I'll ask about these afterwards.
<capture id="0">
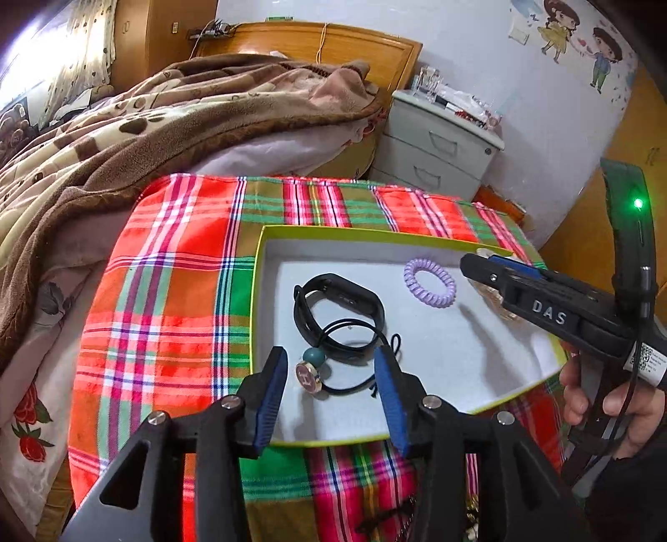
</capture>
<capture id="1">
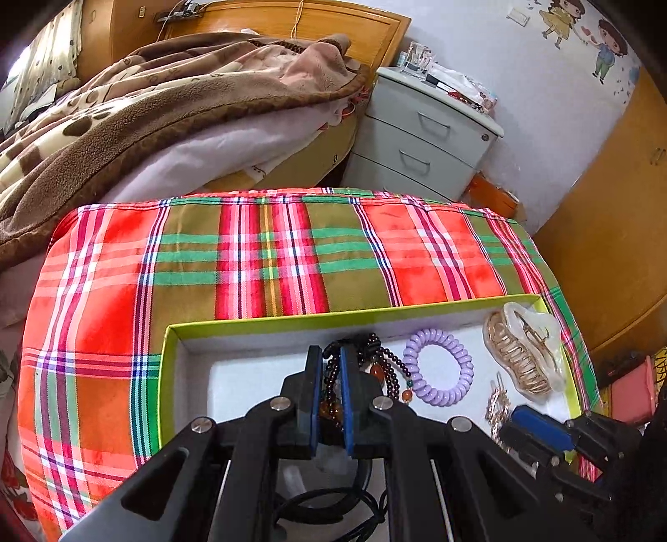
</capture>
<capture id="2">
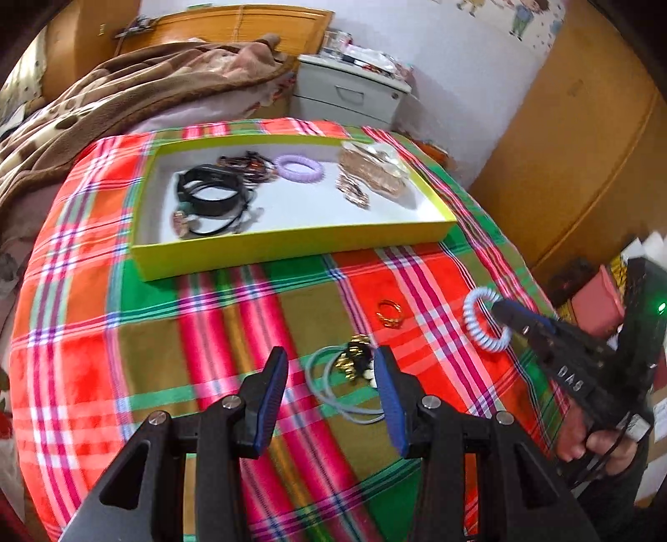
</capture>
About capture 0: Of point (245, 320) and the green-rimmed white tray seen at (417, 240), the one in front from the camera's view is point (245, 320).
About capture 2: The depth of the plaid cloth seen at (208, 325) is fourteen centimetres.
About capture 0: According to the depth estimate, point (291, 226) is nineteen centimetres from the camera.
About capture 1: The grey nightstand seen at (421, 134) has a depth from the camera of sixty-two centimetres.
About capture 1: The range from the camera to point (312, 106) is forty-one centimetres.
